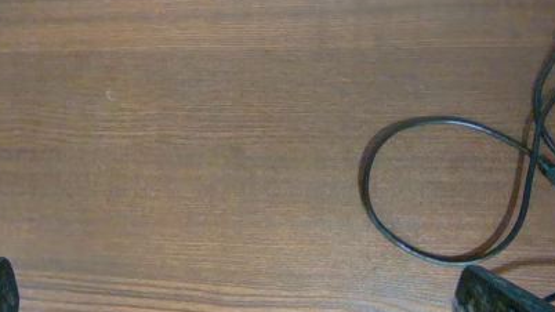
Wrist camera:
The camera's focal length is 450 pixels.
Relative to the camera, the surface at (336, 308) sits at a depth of 0.447 m.
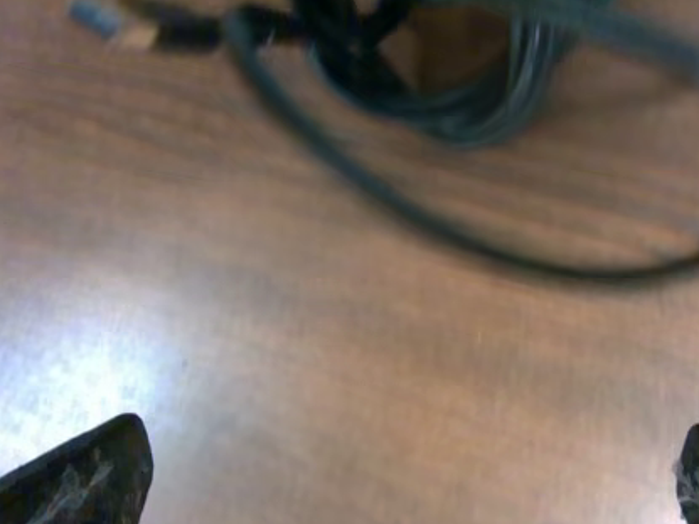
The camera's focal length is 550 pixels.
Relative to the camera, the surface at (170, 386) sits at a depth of 0.249 m.
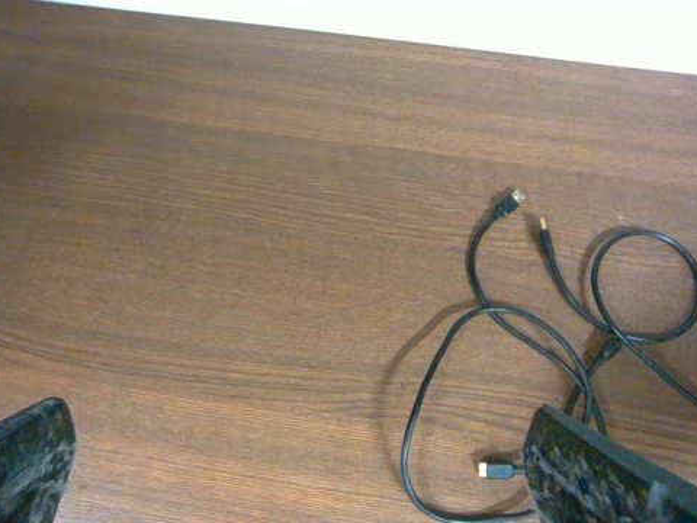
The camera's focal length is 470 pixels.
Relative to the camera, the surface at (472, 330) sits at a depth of 0.451 m.
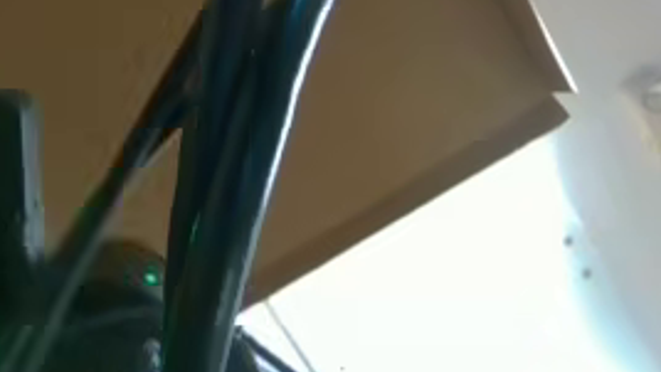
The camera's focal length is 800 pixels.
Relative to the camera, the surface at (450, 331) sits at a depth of 2.491 m.
